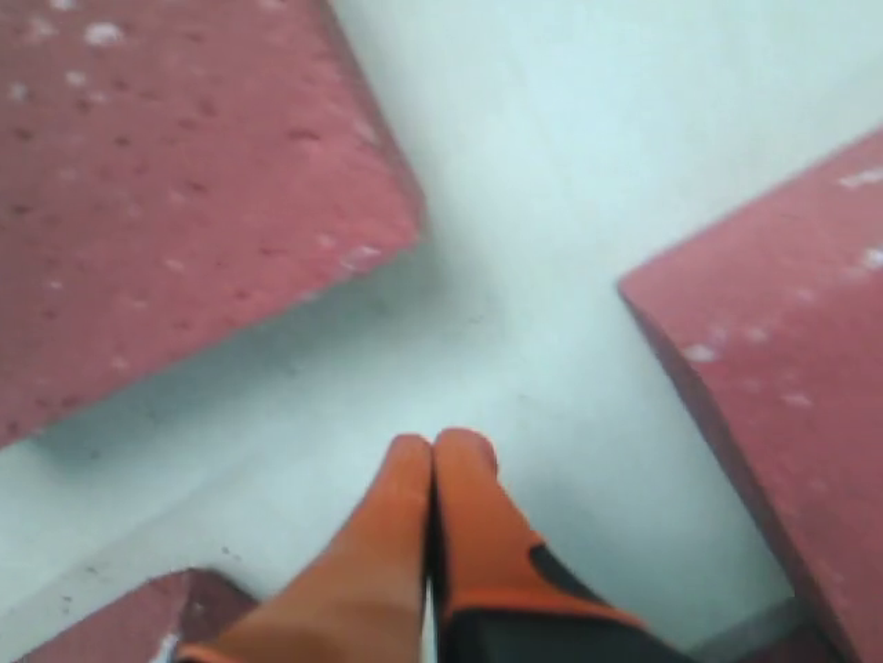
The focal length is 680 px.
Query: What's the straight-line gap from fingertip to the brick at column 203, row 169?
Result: 6.5 cm.
